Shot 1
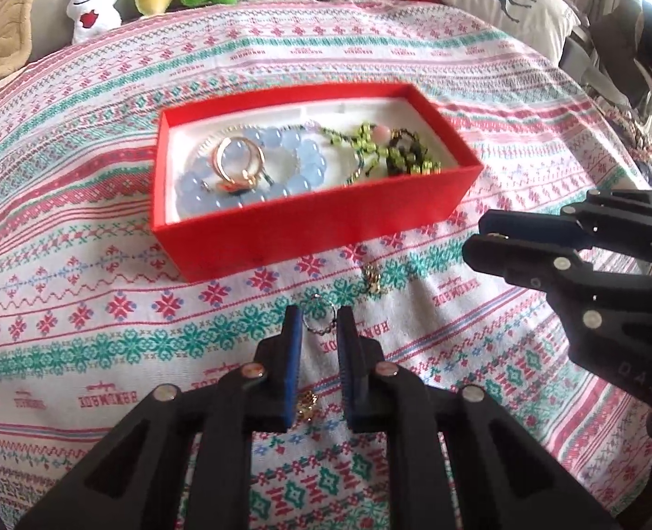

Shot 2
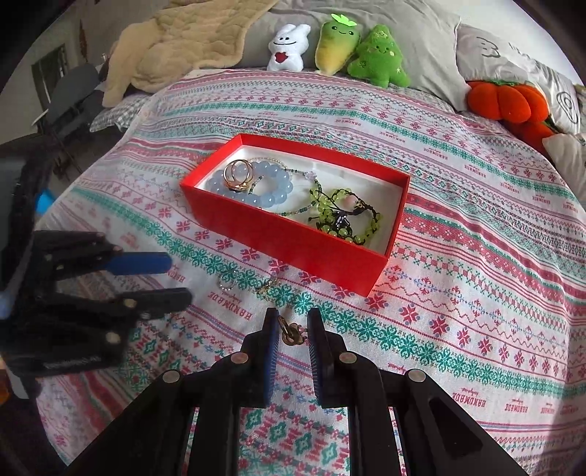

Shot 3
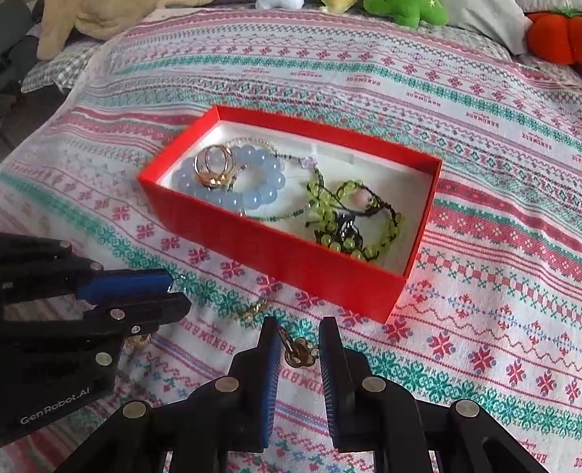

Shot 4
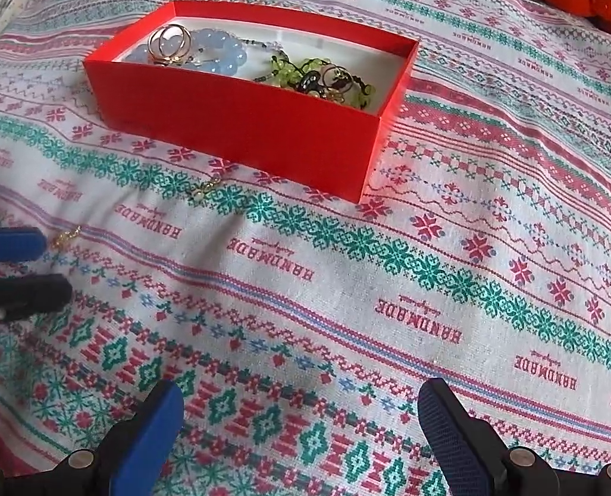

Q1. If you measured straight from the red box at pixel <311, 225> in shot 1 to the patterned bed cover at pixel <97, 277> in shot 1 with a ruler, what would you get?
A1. Around 0.130 metres, point to point.

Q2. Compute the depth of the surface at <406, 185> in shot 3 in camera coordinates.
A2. I'd estimate 0.182 metres.

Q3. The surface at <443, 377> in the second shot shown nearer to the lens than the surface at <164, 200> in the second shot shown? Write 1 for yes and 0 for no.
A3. 1

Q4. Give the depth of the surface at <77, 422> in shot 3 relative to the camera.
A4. Maybe 0.133 metres.

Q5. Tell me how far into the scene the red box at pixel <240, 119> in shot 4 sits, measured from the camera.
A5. Somewhere near 0.172 metres.

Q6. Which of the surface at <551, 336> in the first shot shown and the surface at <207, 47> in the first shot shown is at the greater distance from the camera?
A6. The surface at <207, 47> in the first shot shown, by depth.

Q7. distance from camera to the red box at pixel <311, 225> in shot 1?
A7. Approximately 0.141 metres.

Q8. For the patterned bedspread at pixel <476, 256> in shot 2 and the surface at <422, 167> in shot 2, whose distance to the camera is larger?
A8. The surface at <422, 167> in shot 2 is deeper.

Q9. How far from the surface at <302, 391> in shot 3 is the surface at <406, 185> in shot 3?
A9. It comes to 0.138 metres.

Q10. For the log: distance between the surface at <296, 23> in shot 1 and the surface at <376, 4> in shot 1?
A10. Just about 0.178 metres.

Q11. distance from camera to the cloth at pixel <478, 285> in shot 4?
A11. Roughly 0.161 metres from the viewpoint.

